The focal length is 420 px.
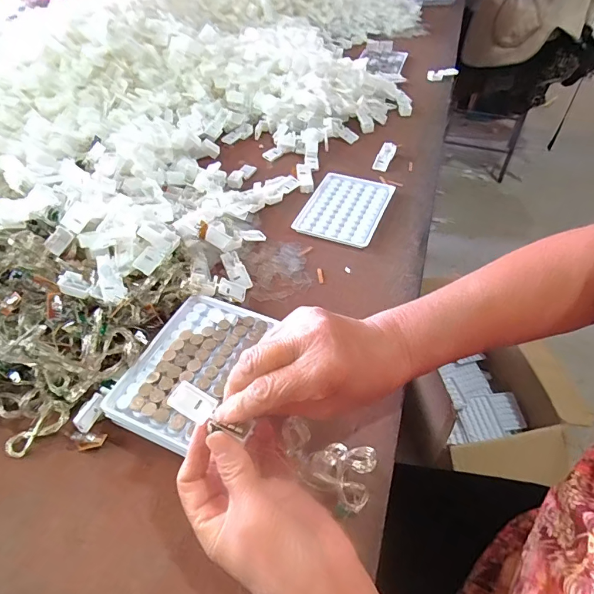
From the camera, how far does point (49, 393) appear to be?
0.34 m

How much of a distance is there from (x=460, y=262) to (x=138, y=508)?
1.54m

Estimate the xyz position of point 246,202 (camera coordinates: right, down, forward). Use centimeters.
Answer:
(-6.3, -11.8, 52.2)

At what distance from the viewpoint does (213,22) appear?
2.781 ft

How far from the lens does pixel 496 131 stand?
2.11m

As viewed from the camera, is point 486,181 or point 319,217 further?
point 486,181

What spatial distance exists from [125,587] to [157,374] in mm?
140

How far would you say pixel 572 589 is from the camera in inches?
8.48

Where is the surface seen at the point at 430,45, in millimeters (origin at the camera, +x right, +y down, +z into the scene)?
(306, -577, 960)

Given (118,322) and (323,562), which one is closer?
(323,562)

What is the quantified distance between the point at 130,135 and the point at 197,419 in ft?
1.50

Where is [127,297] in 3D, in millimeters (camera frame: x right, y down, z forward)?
(-149, 0, 369)

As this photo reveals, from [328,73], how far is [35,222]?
1.646 feet

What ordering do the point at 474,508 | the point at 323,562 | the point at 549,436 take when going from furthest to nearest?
the point at 549,436 → the point at 474,508 → the point at 323,562

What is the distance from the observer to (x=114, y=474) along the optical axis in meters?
0.32

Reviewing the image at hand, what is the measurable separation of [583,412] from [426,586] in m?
0.96

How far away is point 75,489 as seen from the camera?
311 millimetres

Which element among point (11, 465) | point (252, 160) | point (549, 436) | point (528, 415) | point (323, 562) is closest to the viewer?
point (323, 562)

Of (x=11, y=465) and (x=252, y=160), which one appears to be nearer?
(x=11, y=465)

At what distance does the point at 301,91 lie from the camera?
649mm

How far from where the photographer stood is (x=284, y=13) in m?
0.94

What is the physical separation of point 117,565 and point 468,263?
5.177ft

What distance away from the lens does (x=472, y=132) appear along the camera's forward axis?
2122 millimetres
